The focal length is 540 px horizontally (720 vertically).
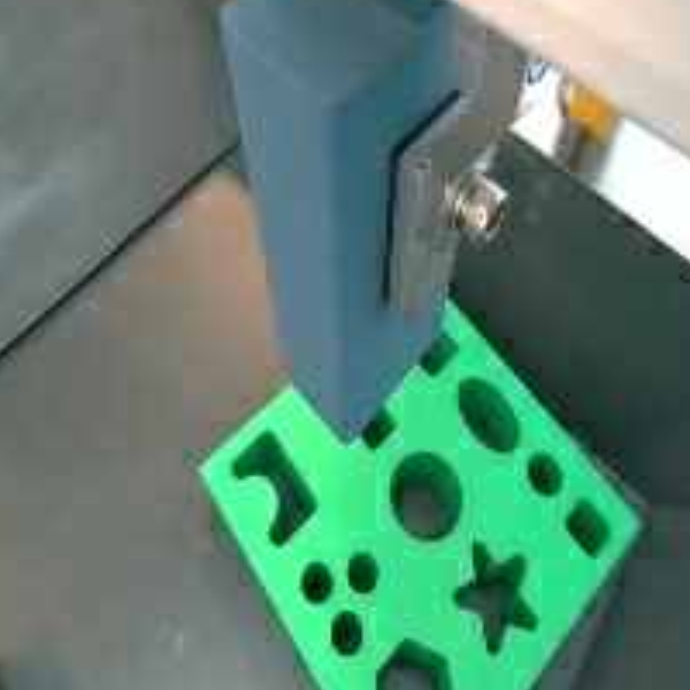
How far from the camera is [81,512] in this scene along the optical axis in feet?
1.41

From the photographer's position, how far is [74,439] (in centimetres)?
45.6

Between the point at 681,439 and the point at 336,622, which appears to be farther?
the point at 681,439

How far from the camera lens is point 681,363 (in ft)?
1.28

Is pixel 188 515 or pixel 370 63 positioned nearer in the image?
pixel 370 63

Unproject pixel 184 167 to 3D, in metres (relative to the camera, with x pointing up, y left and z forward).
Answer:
(0.144, 0.172, 0.574)

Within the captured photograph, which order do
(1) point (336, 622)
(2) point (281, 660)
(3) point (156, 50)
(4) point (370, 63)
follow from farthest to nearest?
(3) point (156, 50) > (2) point (281, 660) > (1) point (336, 622) > (4) point (370, 63)

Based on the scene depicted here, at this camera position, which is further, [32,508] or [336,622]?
[32,508]

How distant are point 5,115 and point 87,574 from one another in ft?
1.05

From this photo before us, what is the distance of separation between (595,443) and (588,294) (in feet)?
0.34

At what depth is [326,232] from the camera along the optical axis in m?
0.13

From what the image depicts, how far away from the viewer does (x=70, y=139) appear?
51.1 centimetres

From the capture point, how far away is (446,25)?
113 mm

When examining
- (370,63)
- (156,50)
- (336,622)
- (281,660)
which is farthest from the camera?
(156,50)

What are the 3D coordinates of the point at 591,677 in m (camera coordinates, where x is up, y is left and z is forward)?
(-0.179, -0.176, 0.386)

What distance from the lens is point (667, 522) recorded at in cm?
42.9

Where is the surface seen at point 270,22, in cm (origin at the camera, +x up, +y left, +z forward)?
(5.1, 1.6, 11.2)

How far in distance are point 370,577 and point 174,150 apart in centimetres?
38.8

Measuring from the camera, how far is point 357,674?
34.3cm

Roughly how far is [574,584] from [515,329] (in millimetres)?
169

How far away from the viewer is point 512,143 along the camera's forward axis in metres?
0.42

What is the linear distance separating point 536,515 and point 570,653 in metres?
0.08

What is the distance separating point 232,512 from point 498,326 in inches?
10.26
